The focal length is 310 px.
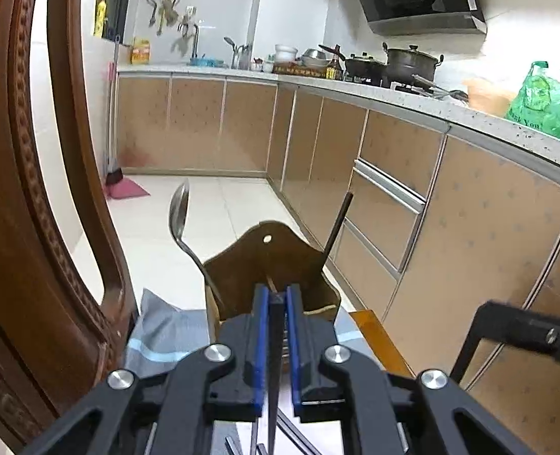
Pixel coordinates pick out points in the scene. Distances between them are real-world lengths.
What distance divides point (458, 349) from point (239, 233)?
1.191 m

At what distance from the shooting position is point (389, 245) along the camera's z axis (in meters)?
0.956

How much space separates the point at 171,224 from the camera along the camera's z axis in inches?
11.80

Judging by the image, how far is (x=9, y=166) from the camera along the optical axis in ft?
0.516

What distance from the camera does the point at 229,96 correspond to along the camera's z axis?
201.1 cm

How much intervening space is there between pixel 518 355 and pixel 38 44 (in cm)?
154.7

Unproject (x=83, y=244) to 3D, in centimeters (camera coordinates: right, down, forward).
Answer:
(-89.4, 8.8, 123.2)

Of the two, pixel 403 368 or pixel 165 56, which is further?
pixel 165 56

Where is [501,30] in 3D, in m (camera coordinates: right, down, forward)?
(0.960, -0.830, 0.890)

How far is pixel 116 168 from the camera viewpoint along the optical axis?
173.5cm

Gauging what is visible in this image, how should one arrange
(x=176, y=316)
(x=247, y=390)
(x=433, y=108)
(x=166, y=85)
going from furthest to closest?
(x=166, y=85), (x=433, y=108), (x=176, y=316), (x=247, y=390)

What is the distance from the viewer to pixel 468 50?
43.28 inches

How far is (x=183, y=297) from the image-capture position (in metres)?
1.116

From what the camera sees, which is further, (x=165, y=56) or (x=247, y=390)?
(x=165, y=56)

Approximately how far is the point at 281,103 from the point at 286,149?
352 millimetres

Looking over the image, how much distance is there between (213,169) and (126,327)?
78.98 inches

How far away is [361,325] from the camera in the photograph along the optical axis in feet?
1.632

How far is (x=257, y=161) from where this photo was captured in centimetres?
230.5

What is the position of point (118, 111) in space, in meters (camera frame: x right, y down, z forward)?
(-1.109, -0.790, 1.849)

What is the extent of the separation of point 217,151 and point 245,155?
0.206 m

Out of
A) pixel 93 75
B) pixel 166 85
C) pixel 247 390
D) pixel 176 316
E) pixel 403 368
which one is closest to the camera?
pixel 247 390

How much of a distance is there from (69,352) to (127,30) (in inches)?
103.62
